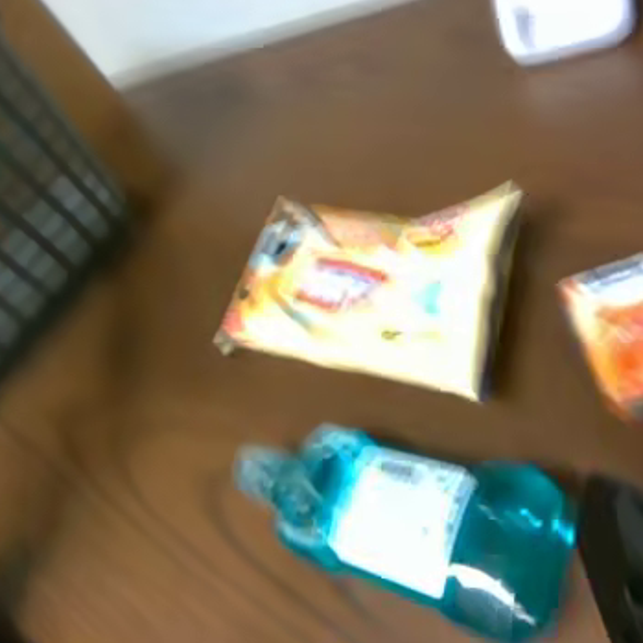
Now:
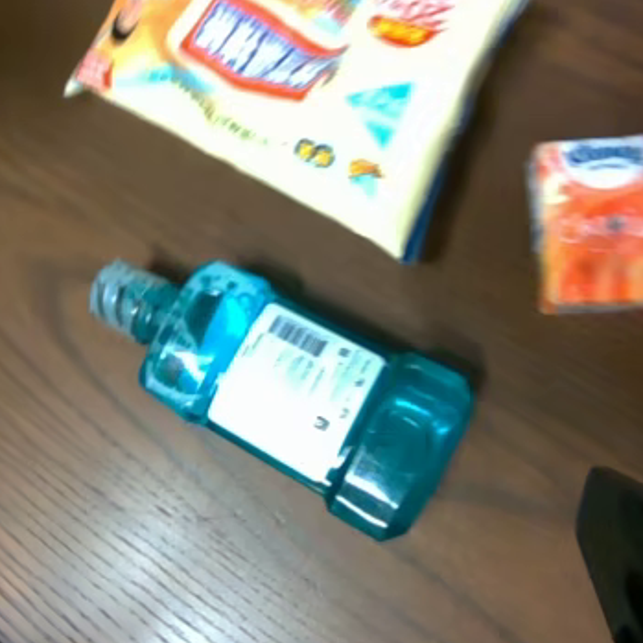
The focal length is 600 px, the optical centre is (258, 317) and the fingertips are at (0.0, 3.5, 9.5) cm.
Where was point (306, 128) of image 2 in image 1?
[383, 324]
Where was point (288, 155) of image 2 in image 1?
[374, 345]
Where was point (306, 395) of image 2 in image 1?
[411, 513]
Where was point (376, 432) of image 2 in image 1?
[482, 540]
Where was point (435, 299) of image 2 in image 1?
[521, 429]
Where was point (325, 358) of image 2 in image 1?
[425, 485]
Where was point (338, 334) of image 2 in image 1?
[433, 465]
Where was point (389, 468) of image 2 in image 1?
[501, 573]
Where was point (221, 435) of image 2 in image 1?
[353, 573]
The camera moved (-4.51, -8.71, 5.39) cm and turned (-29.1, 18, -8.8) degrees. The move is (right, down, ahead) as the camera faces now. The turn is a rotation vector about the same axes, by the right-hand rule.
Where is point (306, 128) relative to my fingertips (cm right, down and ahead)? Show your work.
Match in image 1: (383, 324)
Lens distortion: small
Without the rotation = (383, 324) rotated by (29.1, -18, 8.8) degrees = (216, 0)
Disparity in y = 0 − 128 = -128 px
Pixels from centre = 0 − 317 = -317 px
Depth = (focal length × move down − pixels from centre × move ahead) ÷ disparity = (600 × (-8.71) − (-317) × 5.39) ÷ (-128) = (-5226 − (-1708.63)) ÷ (-128) = -3517.37 ÷ (-128) = 27.5 cm
Right of the camera = (x − centre x) × depth ÷ focal length = (306 − 258) × 27.5 ÷ 600 = 2.2 cm
Down from the camera = (y − centre y) × depth ÷ focal length = (128 − 317) × 27.5 ÷ 600 = -8.7 cm
From the fingertips = (right, down, depth) − fingertips = (2.2, -8.7, 27.5) − (0.0, 3.5, 9.5) = (2.2, -12.2, 18.0) cm
If I closed now, would that point be between the fingertips? no
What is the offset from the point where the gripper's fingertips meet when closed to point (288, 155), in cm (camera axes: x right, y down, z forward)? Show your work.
Match in image 1: (374, 345)
Lens distortion: small
Without the rotation = (374, 345) rotated by (29.1, -18, 8.8) degrees = (202, 23)
Disparity in y = 23 − 155 = -132 px
Pixels from centre = 23 − 317 = -294 px
Depth = (focal length × move down − pixels from centre × move ahead) ÷ disparity = (600 × (-8.71) − (-294) × 5.39) ÷ (-132) = (-5226 − (-1584.66)) ÷ (-132) = -3641.34 ÷ (-132) = 27.6 cm
Right of the camera = (x − centre x) × depth ÷ focal length = (288 − 258) × 27.6 ÷ 600 = 1.4 cm
Down from the camera = (y − centre y) × depth ÷ focal length = (155 − 317) × 27.6 ÷ 600 = -7.5 cm
From the fingertips = (right, down, depth) − fingertips = (1.4, -7.5, 27.6) − (0.0, 3.5, 9.5) = (1.4, -11.0, 18.1) cm
If I closed now, would that point be between the fingertips? no
